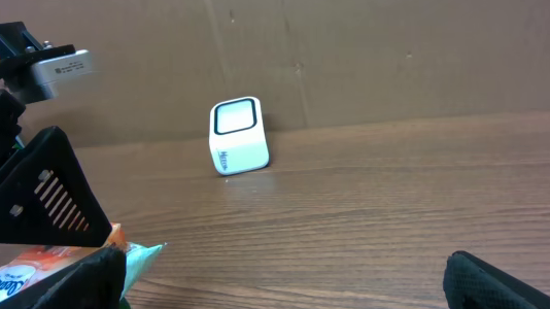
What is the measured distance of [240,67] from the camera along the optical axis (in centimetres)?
63.5

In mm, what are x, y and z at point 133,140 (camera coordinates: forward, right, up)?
(813, -340, 34)

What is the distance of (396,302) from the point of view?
282 millimetres

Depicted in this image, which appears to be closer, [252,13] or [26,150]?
[26,150]

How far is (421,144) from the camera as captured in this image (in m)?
0.501

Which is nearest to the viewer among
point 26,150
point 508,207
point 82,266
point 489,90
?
point 82,266

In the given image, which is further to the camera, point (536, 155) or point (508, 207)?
point (536, 155)

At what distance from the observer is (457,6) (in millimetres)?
481

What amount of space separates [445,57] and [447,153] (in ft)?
0.552

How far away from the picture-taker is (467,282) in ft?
0.272

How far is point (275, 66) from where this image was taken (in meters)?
0.613

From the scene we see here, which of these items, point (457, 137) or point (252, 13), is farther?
point (252, 13)

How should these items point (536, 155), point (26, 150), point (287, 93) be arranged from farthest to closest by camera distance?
point (287, 93)
point (536, 155)
point (26, 150)

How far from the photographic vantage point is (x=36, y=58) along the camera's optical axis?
0.204 metres

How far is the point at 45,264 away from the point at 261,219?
9.66 inches

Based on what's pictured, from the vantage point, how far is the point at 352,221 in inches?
15.07

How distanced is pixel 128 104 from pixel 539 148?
768 millimetres

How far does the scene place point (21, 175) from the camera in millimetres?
167

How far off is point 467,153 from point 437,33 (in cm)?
19.7

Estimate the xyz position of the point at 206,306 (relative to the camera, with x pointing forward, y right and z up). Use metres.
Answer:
(0.325, -0.065, -0.145)

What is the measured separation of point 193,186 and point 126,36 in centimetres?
36.4

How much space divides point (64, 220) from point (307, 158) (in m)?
0.391

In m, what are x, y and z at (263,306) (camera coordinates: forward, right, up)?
(0.310, -0.011, -0.139)
